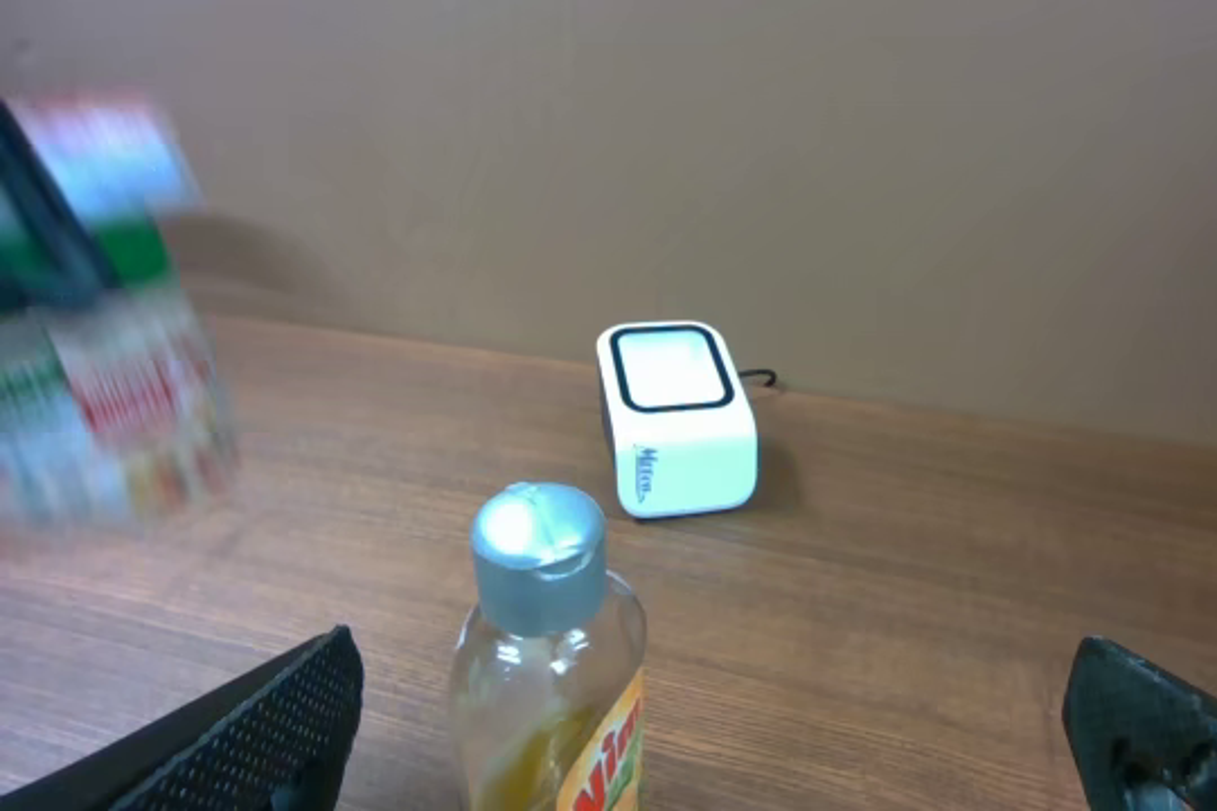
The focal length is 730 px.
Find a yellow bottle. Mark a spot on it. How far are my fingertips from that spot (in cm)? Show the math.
Where the fingertips would meet: pixel (712, 672), depth ≈ 9.5 cm
Yellow bottle: pixel (548, 724), depth ≈ 17.7 cm
Ahead = object depth − fingertip depth = 17.7 − 9.5 = 8.2 cm
Right of the fingertips ≈ -4.0 cm
Down from the fingertips ≈ 4.3 cm
Straight-line distance = √(ahead² + right² + down²) = √(8.2² + (-4.0)² + 4.3²) = 10.1 cm
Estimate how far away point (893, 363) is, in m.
0.615
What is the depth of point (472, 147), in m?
0.624
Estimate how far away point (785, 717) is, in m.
0.323
